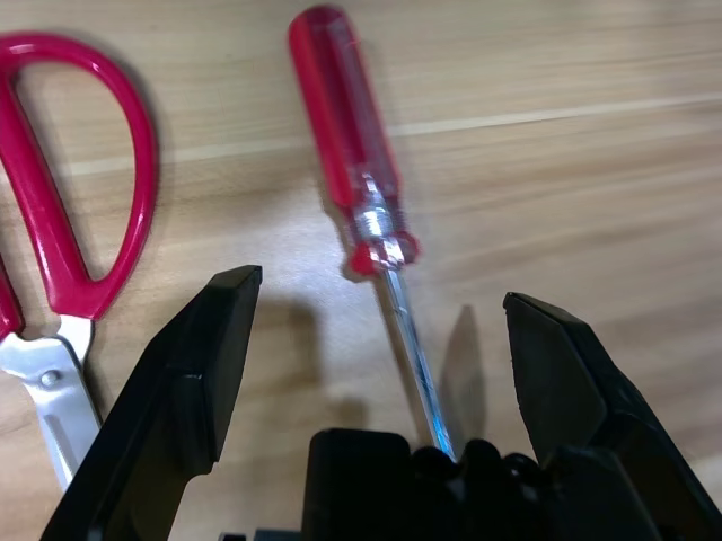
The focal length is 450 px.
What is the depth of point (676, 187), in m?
0.151
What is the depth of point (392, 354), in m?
0.137
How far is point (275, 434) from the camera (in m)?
0.131
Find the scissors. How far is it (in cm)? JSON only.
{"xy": [49, 363], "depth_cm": 12.5}
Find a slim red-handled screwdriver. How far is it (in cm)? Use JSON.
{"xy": [362, 177], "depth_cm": 12.9}
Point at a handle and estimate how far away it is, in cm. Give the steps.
Location: (79, 295)
Edge pixels: (78, 42), (78, 316)
Size in pixels = 316 - 42 = 274 px
Real size ~ 8.3 cm
Depth = focal length * real size / size in pixels = 450 * 8.3 / 274 = 13.6 cm
